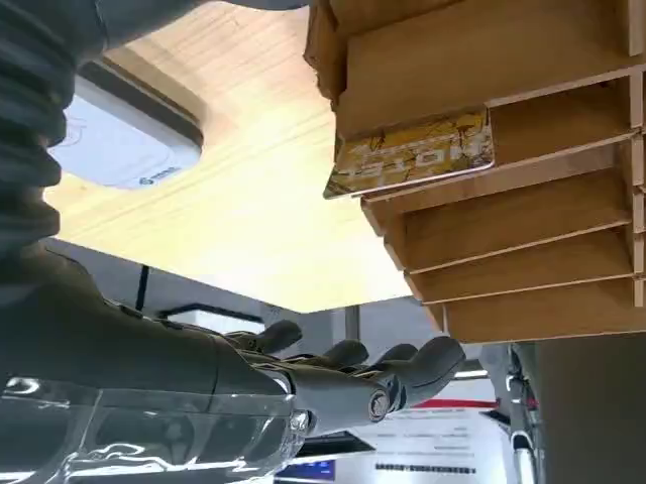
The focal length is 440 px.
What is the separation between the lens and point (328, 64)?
0.18 meters

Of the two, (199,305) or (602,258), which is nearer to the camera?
(602,258)

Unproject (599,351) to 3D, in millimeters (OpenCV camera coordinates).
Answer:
(175, 69, 261)

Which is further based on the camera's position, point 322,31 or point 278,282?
point 278,282

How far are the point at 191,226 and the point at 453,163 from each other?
0.35 meters

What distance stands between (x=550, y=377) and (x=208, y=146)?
27.9 cm

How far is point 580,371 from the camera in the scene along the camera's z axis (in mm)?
263

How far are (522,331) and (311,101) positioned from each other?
7.08 inches

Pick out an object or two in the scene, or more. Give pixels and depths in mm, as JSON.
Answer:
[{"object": "yellow card", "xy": [411, 153], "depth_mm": 141}]

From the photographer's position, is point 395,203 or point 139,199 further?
point 139,199

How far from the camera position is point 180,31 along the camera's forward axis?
22.5cm

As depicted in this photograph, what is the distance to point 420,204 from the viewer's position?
0.21 meters

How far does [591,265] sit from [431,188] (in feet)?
0.27

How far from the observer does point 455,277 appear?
0.23 m

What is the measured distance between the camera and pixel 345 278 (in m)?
0.59

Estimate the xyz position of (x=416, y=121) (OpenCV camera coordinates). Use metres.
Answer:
(0.033, -0.043, 0.152)

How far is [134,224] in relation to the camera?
0.42 m

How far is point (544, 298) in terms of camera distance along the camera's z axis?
223 mm
